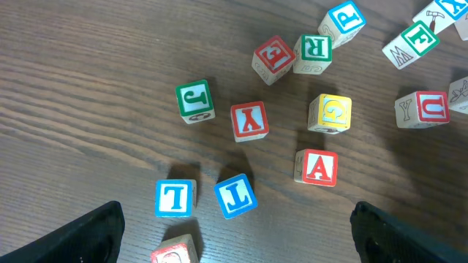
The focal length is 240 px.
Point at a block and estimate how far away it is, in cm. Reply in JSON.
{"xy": [273, 59], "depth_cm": 22.4}
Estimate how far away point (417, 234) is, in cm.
6.9
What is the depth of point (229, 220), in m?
0.23
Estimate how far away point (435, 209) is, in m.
0.23
